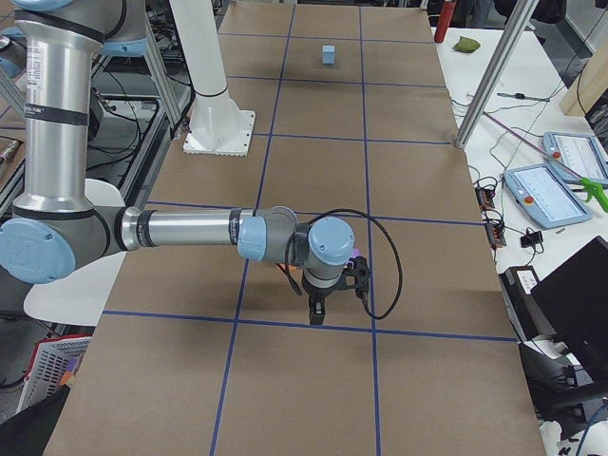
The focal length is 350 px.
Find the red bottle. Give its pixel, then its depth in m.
(446, 15), 1.967 m
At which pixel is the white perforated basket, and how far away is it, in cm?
(51, 356), 164.2 cm
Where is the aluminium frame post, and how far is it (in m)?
(498, 74), 1.149 m
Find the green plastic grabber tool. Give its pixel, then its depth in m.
(592, 187), 1.332 m
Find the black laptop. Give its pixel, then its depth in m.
(573, 298), 0.867 m
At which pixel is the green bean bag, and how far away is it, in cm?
(465, 45), 203.6 cm
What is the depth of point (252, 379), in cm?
93.1
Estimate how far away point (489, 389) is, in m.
0.915
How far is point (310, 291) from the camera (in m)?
0.711
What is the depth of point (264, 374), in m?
0.935
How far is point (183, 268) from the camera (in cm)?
111.8
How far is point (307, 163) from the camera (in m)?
1.385
